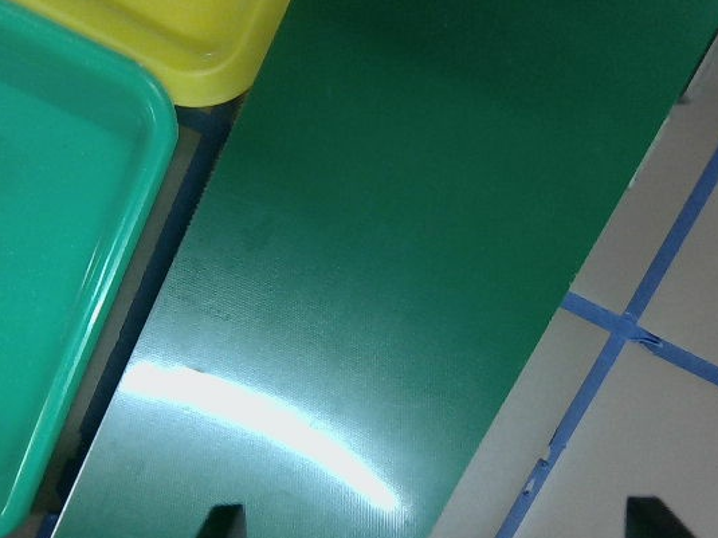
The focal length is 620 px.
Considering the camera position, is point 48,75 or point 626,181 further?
point 48,75

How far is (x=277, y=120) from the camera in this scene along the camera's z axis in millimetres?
239

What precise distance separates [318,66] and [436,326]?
4.39 inches

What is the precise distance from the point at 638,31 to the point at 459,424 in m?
0.172

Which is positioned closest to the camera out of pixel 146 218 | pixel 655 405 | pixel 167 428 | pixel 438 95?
pixel 438 95

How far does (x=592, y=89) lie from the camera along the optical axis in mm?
239

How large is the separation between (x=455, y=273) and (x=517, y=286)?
1.03 inches

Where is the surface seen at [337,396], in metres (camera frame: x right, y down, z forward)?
(-0.009, 0.054, 0.261)

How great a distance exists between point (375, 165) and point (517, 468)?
207mm

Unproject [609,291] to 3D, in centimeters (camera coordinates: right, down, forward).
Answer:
(13.6, 1.2, 33.3)

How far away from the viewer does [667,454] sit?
1.167ft

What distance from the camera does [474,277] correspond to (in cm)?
25.2

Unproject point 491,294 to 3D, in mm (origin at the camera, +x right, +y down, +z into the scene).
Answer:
(54, 10, 253)

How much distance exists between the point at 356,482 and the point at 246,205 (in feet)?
0.416

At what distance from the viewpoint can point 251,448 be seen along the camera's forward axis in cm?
26.4

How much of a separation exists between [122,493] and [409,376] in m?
0.132

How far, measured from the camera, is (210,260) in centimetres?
24.9

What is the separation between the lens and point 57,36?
0.260 m

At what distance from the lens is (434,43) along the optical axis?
23.5cm

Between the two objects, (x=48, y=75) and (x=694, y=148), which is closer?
(x=48, y=75)

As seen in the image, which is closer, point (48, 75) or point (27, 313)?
point (48, 75)

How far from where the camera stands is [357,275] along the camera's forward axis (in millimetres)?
251

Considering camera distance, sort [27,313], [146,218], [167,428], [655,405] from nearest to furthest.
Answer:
[167,428]
[146,218]
[27,313]
[655,405]
